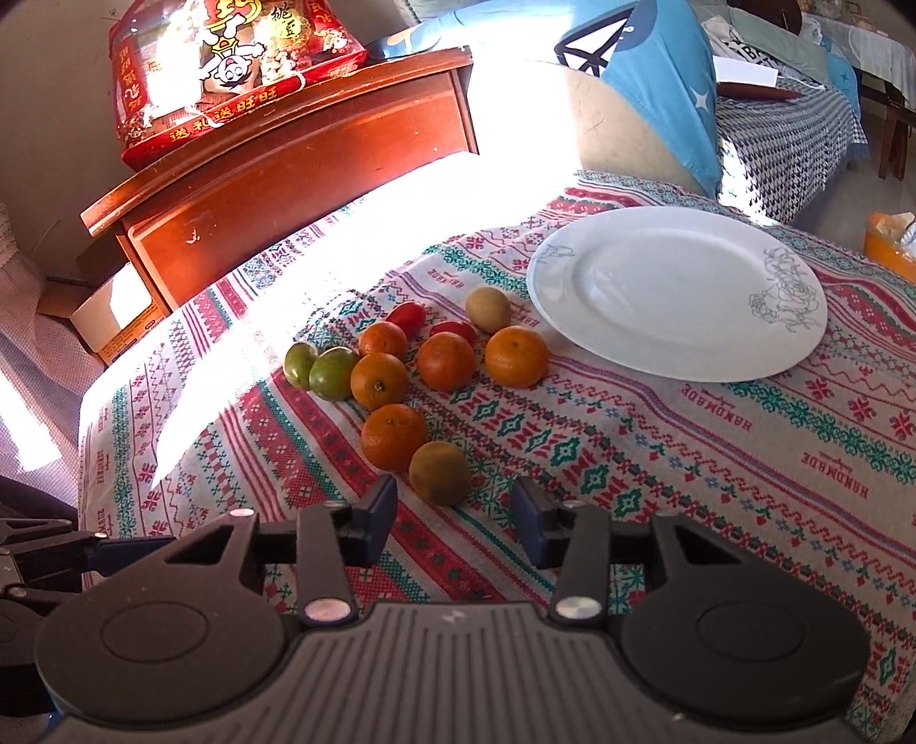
How wide is the brown fruit where the fingers would close on it in inches? Answer in JSON. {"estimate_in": 1.0}
Guess how far the brown fruit is from the lens. Give it in inches. Answer in JSON. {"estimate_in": 6.9}
Give an estimate of the distance between the plate @ (676, 298) and the brown fruit @ (439, 473). Give it in inches. Answer in JSON. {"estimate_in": 7.2}
